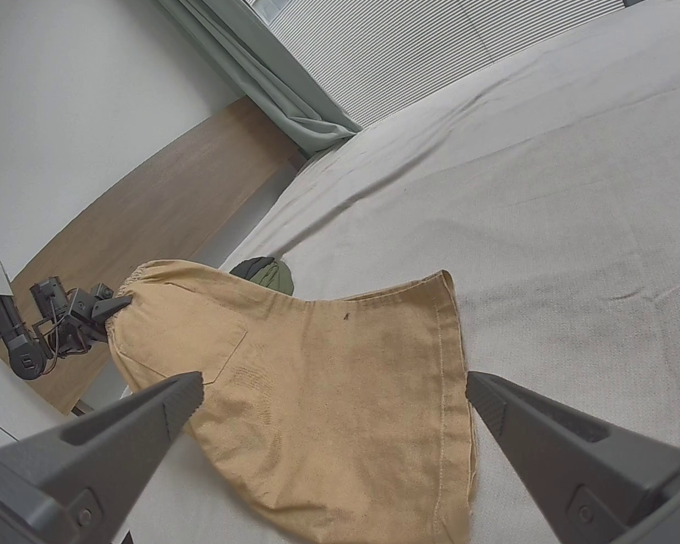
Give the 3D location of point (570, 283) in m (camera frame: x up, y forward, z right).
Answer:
(-0.015, 0.203, 0.194)

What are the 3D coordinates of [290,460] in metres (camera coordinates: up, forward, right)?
(-0.181, 0.249, -0.045)

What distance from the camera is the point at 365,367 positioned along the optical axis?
0.292 meters

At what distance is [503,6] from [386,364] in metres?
1.176

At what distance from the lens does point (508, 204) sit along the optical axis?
312 mm

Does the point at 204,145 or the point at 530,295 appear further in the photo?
the point at 204,145

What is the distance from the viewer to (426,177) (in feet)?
1.621

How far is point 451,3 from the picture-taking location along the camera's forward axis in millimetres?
707

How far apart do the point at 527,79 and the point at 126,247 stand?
1.266 m

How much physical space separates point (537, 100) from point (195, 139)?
3.876 ft

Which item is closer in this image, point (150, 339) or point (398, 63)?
point (150, 339)

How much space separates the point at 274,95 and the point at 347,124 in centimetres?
35.9

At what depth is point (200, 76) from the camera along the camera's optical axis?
3.503ft

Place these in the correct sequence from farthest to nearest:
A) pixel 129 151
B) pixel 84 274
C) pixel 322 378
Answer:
pixel 129 151
pixel 84 274
pixel 322 378

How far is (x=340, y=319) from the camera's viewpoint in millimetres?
357

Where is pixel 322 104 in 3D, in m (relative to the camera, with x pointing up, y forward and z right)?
(0.733, 1.123, -0.074)

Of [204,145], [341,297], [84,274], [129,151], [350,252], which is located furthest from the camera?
[204,145]

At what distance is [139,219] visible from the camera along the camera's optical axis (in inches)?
33.87

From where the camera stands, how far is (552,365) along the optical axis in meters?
0.177

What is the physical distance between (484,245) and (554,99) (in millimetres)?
358

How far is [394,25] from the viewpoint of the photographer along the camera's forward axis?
839 mm

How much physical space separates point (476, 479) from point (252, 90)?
1421mm

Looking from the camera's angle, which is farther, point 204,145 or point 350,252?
point 204,145
